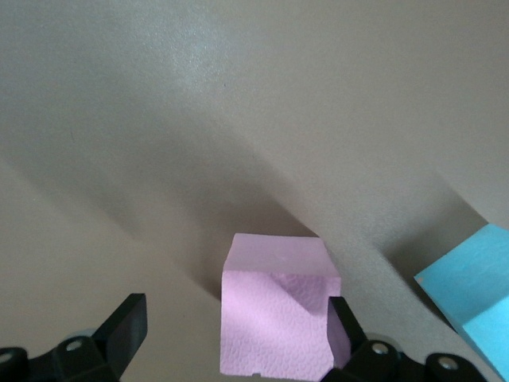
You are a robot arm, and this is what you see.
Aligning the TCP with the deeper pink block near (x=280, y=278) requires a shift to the right.
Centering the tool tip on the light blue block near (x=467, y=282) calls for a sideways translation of 13.3 cm to the right.
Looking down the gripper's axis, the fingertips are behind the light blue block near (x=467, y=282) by 1.5 cm.
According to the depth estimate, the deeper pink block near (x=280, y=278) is 15.1 cm from the camera.
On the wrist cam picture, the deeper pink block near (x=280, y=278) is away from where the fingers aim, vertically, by 2.2 cm up.
